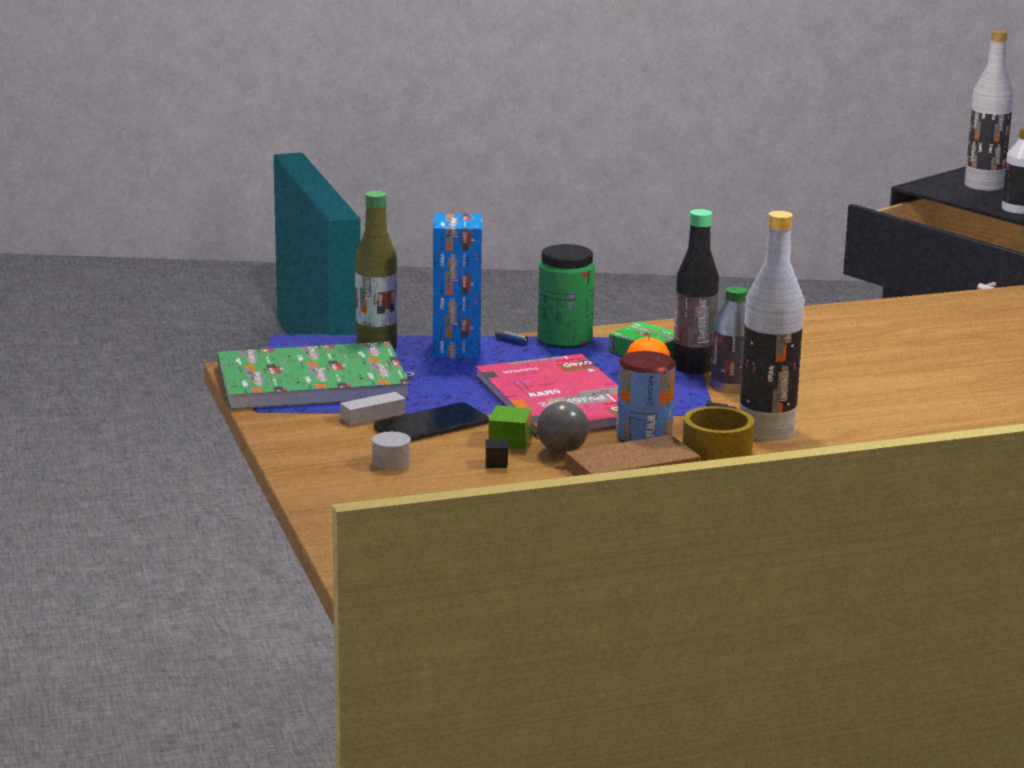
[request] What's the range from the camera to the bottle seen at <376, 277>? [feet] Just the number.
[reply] 10.2
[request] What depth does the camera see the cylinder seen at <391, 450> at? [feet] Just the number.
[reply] 9.0
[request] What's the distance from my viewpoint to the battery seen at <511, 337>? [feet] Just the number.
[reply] 10.4
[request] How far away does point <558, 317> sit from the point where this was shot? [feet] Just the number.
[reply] 10.3
